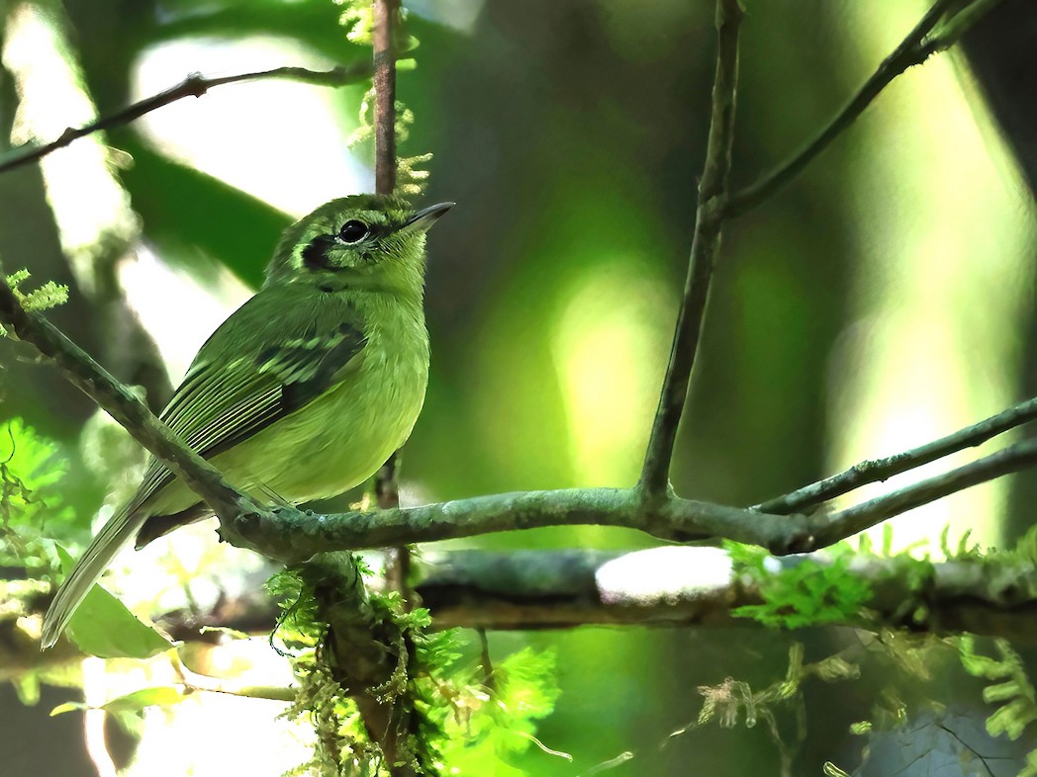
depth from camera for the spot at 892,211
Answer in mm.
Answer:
264 mm
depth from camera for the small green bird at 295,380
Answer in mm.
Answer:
249 mm
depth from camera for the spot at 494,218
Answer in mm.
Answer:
290 mm
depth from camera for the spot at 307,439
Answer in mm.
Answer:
247 mm
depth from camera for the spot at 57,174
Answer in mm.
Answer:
281 mm
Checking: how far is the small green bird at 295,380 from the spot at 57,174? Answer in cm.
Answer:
7.8 cm
